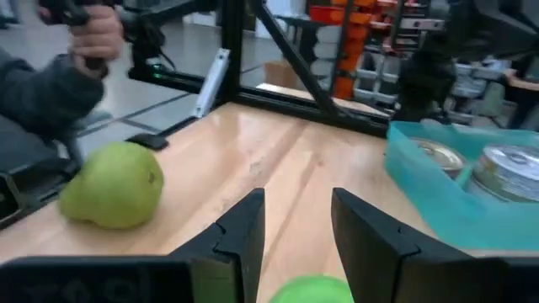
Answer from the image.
**If the gripper moves left in the camera's view, relative to the pear is it heading toward it or away from it?**
toward it

**For a grab at the centre of this view, which way would the grab be too far relative to the pear, left or right?**
right

